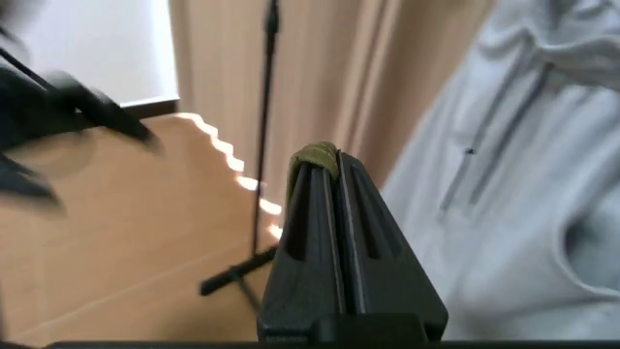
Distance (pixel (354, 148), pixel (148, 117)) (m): 1.39
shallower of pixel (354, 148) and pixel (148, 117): pixel (354, 148)
